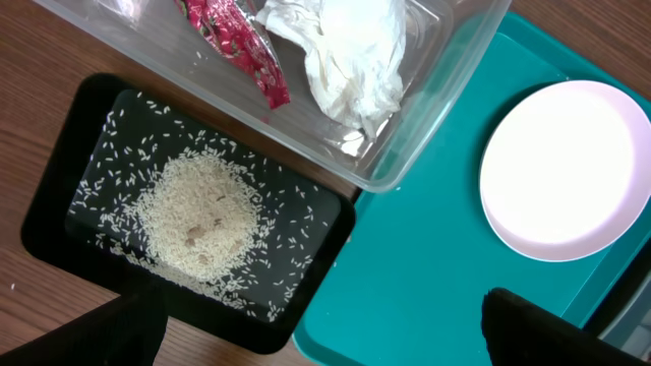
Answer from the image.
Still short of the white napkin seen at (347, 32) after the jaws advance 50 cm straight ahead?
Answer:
no
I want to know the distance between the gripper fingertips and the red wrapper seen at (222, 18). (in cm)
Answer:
Around 26.7 cm to the red wrapper seen at (222, 18).
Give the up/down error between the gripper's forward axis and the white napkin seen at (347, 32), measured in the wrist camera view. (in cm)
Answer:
You need 6.5 cm up.
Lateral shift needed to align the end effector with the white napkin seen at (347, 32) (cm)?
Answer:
Maybe 1.8 cm to the right.
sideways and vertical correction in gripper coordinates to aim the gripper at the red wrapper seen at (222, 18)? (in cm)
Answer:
The sideways and vertical offset from the gripper's axis to the red wrapper seen at (222, 18) is 8.8 cm to the left and 7.6 cm up.
